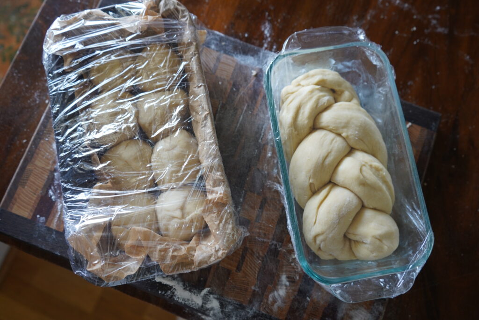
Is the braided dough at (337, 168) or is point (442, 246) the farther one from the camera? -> point (442, 246)
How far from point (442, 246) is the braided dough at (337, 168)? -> approximately 7.2 inches
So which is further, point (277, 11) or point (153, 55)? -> point (277, 11)
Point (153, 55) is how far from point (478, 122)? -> approximately 15.1 inches
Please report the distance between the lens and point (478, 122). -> approximately 22.2 inches
